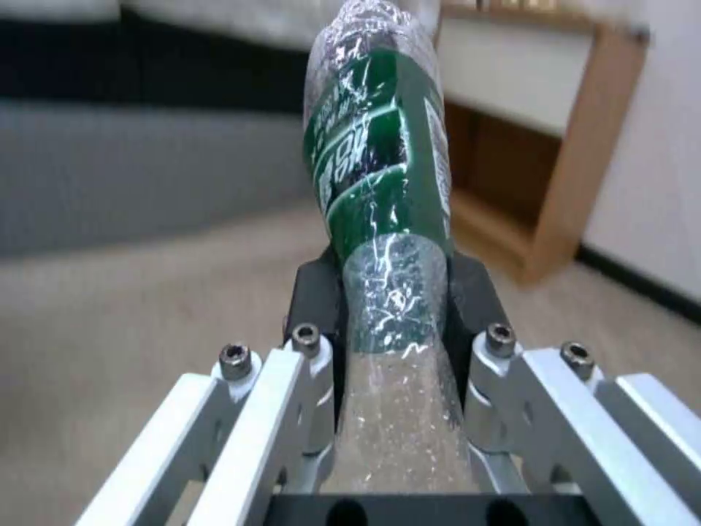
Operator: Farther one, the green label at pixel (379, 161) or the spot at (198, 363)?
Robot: The spot at (198, 363) is the farther one.
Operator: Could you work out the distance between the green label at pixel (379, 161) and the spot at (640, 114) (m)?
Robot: roughly 1.092 metres
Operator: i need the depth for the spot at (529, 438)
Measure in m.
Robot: About 0.071 metres.
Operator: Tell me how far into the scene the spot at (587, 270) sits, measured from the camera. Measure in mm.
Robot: I'd estimate 1010 millimetres.
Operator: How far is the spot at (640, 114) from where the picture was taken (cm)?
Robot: Looks like 88.8 centimetres.
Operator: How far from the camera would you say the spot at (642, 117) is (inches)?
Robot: It's roughly 34.8 inches from the lens.
